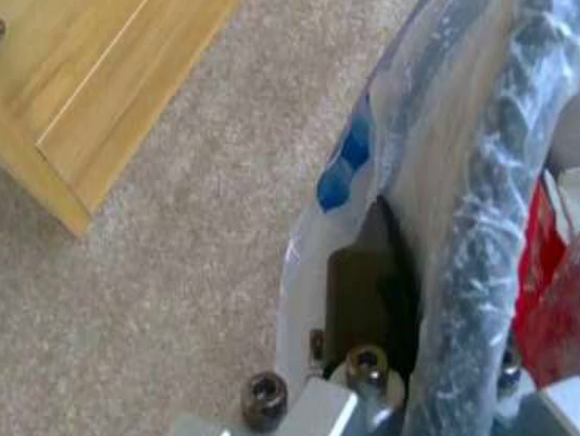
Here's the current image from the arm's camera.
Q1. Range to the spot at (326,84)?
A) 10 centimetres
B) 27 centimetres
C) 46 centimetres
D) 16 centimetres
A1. C)

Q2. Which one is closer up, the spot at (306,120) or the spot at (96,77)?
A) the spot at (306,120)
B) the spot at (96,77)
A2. B)

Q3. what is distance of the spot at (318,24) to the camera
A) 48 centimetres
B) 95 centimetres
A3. A)

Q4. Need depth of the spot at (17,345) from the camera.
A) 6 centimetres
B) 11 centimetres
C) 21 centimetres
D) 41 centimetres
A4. D)

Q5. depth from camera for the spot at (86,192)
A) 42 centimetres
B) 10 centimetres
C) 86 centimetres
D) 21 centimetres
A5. A)

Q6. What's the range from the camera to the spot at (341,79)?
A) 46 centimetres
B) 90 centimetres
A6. A)

